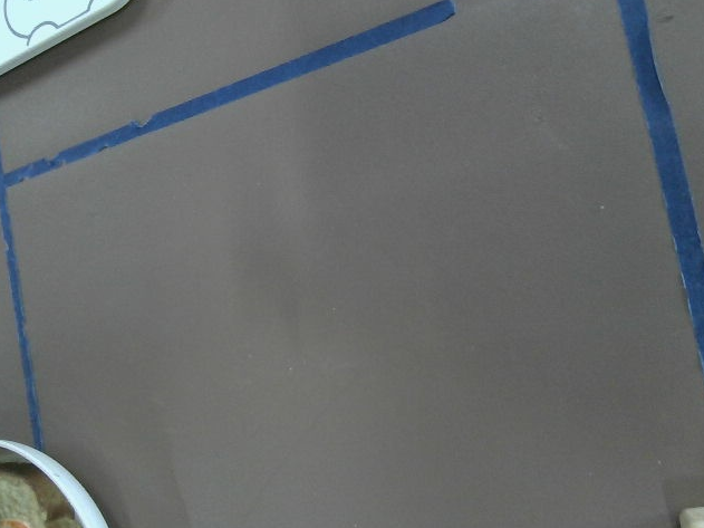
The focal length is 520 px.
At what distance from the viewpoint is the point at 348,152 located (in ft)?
0.879

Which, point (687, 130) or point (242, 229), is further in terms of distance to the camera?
point (242, 229)

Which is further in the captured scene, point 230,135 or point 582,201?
point 230,135

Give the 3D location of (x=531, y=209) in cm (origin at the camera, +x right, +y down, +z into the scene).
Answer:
(8.2, -2.5, 23.6)

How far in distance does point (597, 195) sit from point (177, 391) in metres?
0.252

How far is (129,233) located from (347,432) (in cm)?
18.0

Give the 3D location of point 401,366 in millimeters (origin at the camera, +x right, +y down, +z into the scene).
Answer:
(25, 52, 260)

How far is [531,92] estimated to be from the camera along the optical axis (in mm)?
235

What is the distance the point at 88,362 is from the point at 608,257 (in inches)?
12.24

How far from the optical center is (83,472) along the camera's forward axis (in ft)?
1.113

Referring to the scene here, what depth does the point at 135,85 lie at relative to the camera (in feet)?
1.044

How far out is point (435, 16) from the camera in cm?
25.1

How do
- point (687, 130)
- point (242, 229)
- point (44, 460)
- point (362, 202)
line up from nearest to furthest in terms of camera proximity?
point (687, 130) < point (362, 202) < point (242, 229) < point (44, 460)

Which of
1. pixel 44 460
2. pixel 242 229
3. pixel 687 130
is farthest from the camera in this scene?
pixel 44 460

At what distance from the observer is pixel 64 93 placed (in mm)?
340

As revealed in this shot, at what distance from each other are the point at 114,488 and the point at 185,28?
0.946 ft

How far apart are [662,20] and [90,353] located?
0.361 metres

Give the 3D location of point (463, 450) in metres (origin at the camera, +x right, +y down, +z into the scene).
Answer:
(0.054, 0.090, 0.249)

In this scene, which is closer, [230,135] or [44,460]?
[230,135]

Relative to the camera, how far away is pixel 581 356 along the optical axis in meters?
0.230

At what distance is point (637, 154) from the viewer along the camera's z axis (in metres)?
0.220

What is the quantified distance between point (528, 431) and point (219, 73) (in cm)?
25.1

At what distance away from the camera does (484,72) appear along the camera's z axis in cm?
24.2
